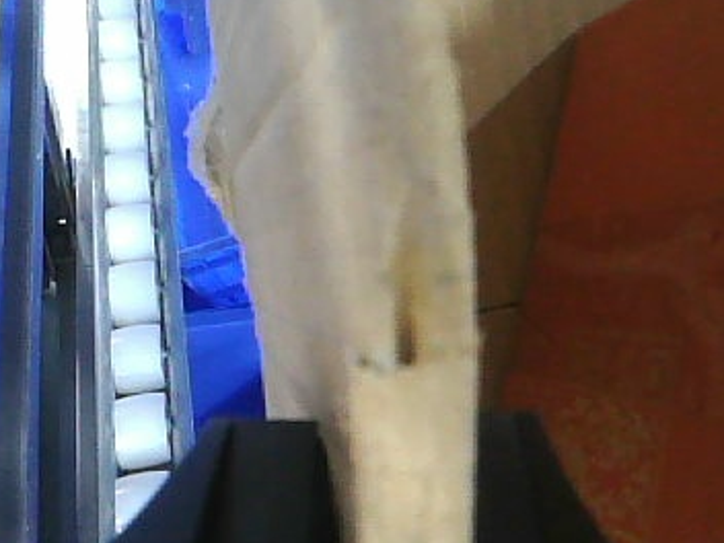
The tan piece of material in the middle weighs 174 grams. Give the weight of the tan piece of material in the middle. It weighs 174 grams.
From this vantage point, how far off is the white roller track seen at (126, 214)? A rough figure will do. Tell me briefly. 48 cm from the camera.
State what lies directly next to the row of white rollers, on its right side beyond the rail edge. Bright blue material is next to the row of white rollers.
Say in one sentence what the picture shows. The picture shows a close view of a tan, rough-edged piece of material between dark gripper fingers, with white rollers on one side and a reddish-orange surface on the other.
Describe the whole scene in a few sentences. A pale tan, worn-looking piece of material with a dark slit in it fills the middle of the view, between two blurry dark gripper fingers at the bottom. To its left are bright blue material and a metal rail holding a row of white rollers. To its right are a brown surface and a large reddish-orange area.
